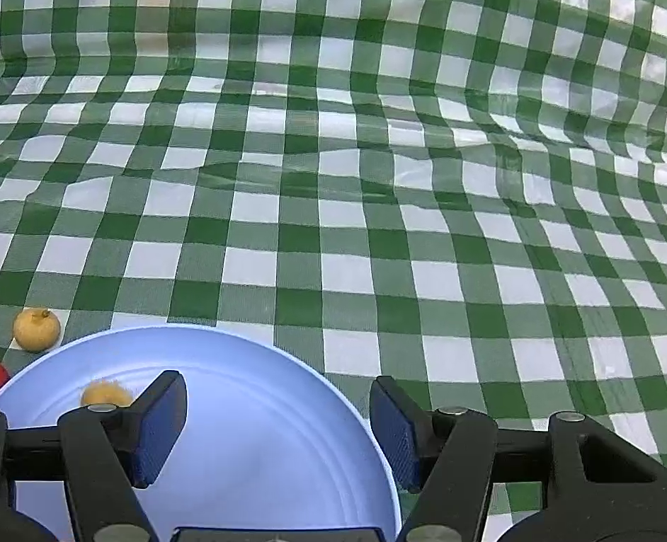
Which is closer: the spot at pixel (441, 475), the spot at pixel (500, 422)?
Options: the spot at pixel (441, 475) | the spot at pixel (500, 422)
the spot at pixel (441, 475)
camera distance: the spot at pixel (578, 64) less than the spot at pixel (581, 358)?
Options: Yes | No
No
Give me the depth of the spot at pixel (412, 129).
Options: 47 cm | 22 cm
47 cm
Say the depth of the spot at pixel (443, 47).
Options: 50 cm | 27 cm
50 cm
